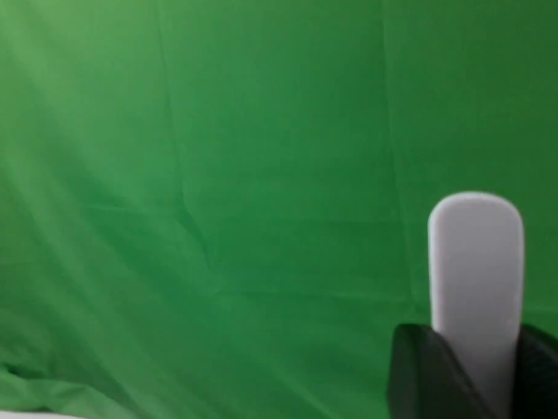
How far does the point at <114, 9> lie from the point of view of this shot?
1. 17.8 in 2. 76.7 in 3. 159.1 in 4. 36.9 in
1
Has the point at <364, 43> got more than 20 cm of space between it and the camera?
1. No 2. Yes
2
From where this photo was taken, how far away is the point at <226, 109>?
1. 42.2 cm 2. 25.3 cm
1
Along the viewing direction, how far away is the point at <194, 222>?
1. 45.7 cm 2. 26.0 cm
1
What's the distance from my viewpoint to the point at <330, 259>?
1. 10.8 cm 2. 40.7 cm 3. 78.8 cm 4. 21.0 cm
2
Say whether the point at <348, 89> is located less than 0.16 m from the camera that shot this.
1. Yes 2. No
2
